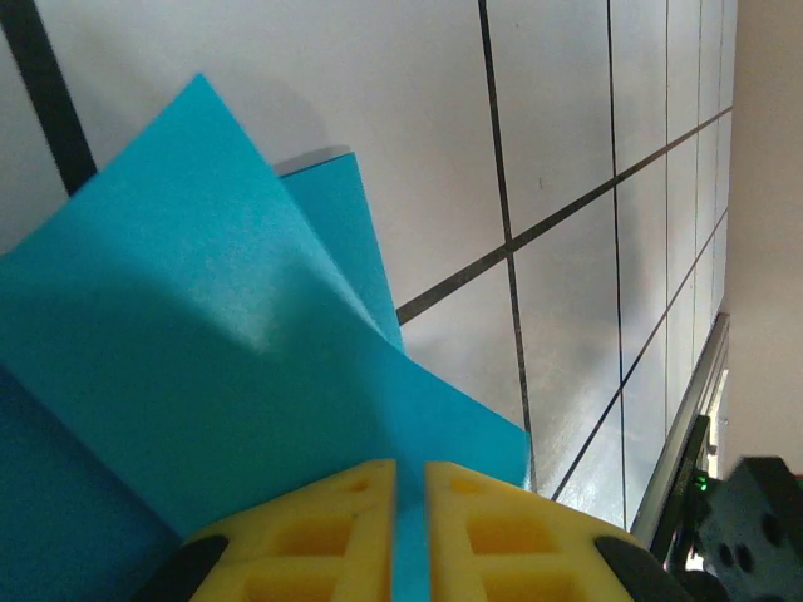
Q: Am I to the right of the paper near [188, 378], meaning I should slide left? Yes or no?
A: Yes
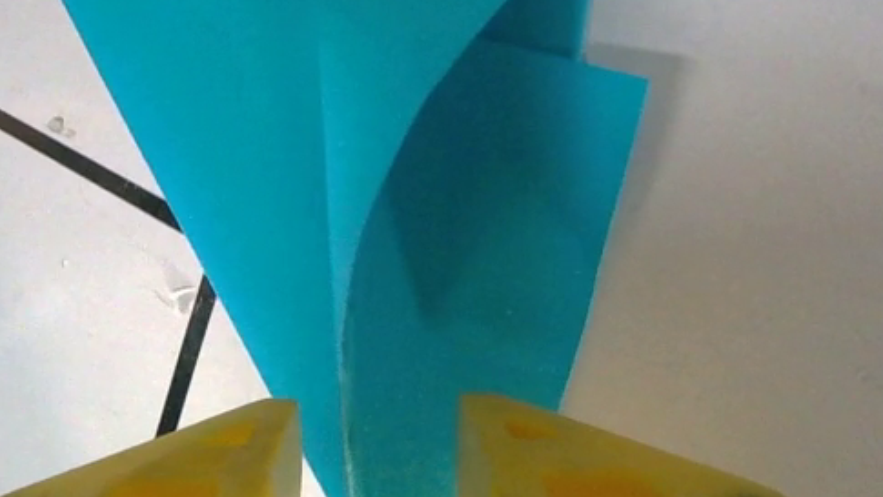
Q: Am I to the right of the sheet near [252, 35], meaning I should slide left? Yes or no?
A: Yes
